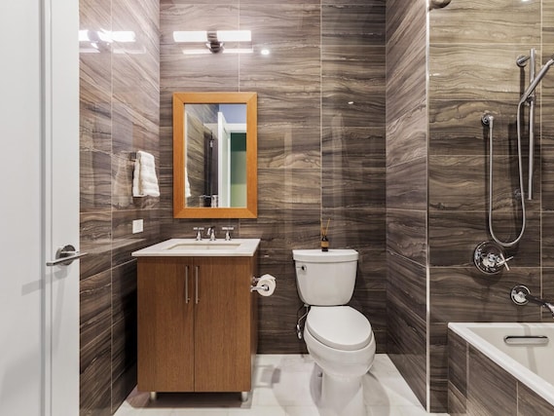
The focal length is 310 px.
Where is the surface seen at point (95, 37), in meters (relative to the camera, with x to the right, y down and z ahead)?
(-0.86, -0.81, 1.48)

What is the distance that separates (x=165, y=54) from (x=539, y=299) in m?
2.81

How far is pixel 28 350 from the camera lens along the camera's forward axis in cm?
82

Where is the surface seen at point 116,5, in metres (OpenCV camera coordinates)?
(-0.86, -1.08, 1.67)

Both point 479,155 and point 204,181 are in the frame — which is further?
point 204,181

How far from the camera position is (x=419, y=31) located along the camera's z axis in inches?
70.4

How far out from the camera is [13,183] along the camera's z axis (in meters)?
0.77

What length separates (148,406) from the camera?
173 centimetres

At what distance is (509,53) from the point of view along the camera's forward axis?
1670mm

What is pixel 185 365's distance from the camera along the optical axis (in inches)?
66.8

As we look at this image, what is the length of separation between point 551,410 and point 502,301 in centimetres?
72

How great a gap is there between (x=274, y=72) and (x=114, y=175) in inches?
53.8

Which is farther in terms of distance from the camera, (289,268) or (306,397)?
(289,268)

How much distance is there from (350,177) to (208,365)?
61.6 inches

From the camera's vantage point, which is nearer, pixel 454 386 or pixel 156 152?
pixel 454 386

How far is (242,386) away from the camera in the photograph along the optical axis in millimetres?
1703

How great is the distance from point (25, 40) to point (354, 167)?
6.51 feet

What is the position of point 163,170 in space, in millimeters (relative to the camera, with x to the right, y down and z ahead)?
(-852, -276, 2337)

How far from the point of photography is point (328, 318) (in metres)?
1.81

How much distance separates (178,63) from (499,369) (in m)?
2.59

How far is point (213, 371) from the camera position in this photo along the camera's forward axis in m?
1.70
